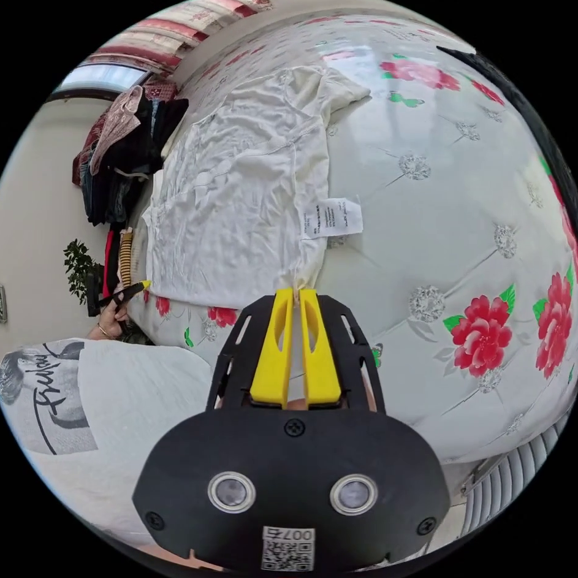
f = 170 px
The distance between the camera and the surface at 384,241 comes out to 15.3 centimeters.
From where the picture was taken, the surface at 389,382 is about 14.7 centimeters away.
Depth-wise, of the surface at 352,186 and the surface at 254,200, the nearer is the surface at 352,186.
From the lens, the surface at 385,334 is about 15.3 centimeters away.
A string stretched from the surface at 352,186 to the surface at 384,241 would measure 7.2 centimeters.
